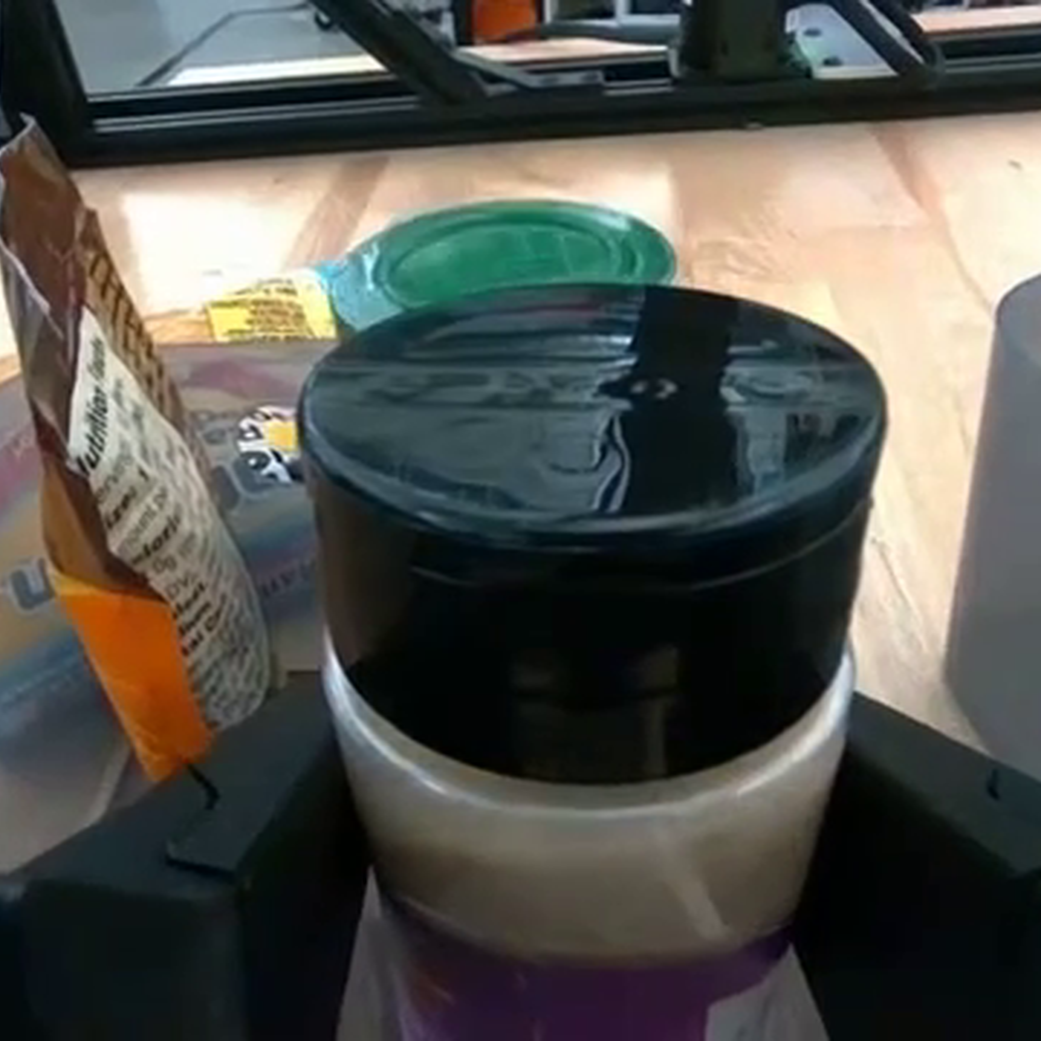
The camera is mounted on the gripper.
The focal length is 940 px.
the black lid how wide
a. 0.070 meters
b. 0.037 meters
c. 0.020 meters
b.
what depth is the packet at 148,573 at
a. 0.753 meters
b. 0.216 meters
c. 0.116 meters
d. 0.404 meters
c.
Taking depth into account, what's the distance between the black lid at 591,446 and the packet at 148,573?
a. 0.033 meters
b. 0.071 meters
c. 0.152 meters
b.
